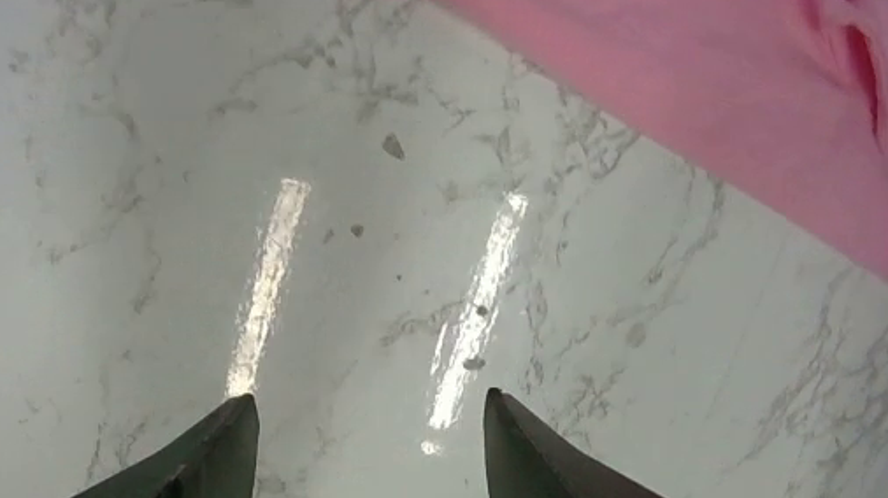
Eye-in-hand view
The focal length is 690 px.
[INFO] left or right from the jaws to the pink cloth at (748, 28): right
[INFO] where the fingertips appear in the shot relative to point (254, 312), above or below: below
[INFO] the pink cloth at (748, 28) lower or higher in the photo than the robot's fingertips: higher
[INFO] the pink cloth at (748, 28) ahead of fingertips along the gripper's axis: 21.3cm
